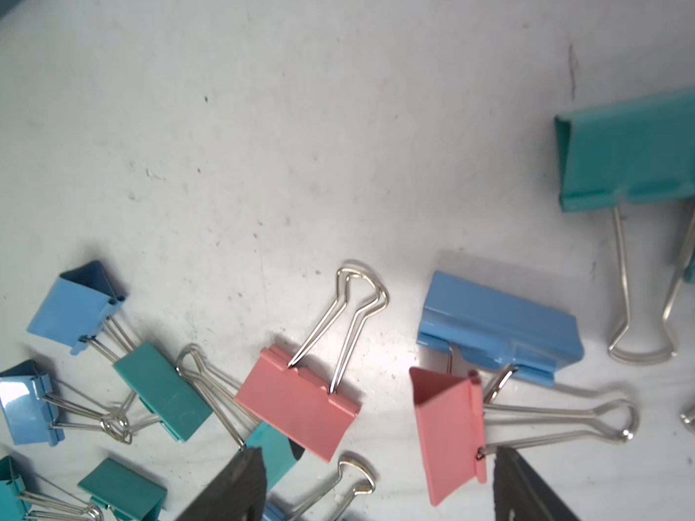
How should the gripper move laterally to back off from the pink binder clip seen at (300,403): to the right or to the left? right
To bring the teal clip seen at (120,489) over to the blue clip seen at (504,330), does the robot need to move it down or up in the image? up
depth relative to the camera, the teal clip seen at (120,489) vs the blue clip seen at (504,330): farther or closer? farther
